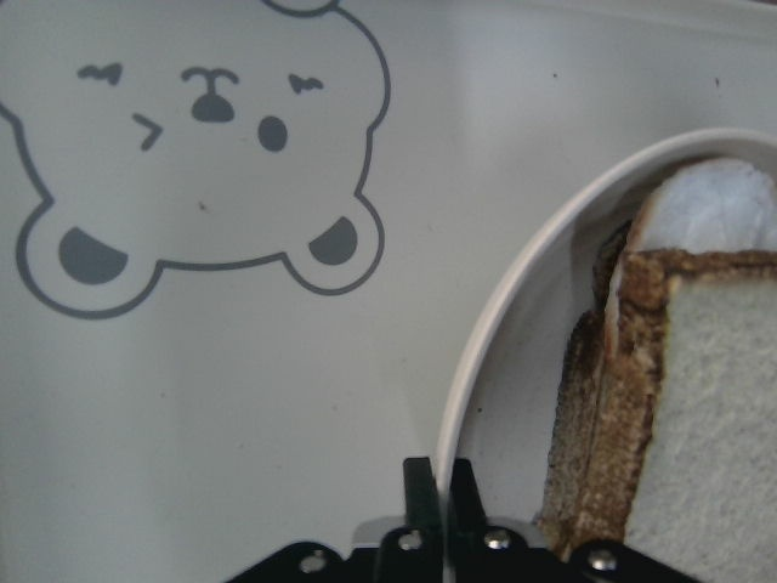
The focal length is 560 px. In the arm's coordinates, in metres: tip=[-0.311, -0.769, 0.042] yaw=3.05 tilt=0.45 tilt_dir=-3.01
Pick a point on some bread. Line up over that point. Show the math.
Bread: at (662, 464)
Going straight down, the gripper lands at: (382, 459)
Error right in the picture: about 0.054 m
Error up in the picture: about 0.009 m
Picture right, in the arm's axes = (cos(yaw), sin(yaw)) = (cos(3.05), sin(3.05)) = (-0.996, 0.091)
Picture up, in the arm's axes = (-sin(yaw), cos(yaw)) = (-0.091, -0.996)
Move = error right * picture right + error up * picture up = 0.054 * (-0.996, 0.091) + 0.009 * (-0.091, -0.996) = (-0.055, -0.004) m
Target = tip + move = (-0.311, -0.769) + (-0.055, -0.004) = (-0.366, -0.773) m
Length of the move = sqrt((-0.055)^2 + (-0.004)^2) = 0.055 m
Lined up to begin with (within 0.02 m)? 0.055 >= 0.02, so no
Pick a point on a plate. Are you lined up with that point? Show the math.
Plate: at (500, 409)
Going straight down, the gripper lands at: (382, 459)
Error right in the picture: about 0.037 m
Error up in the picture: about 0.016 m
Picture right, in the arm's axes = (cos(yaw), sin(yaw)) = (cos(3.05), sin(3.05)) = (-0.996, 0.091)
Picture up, in the arm's axes = (-sin(yaw), cos(yaw)) = (-0.091, -0.996)
Move = error right * picture right + error up * picture up = 0.037 * (-0.996, 0.091) + 0.016 * (-0.091, -0.996) = (-0.038, -0.013) m
Target = tip + move = (-0.311, -0.769) + (-0.038, -0.013) = (-0.349, -0.782) m
Length of the move = sqrt((-0.038)^2 + (-0.013)^2) = 0.040 m
Lined up (within 0.02 m)? 0.040 >= 0.02, so no
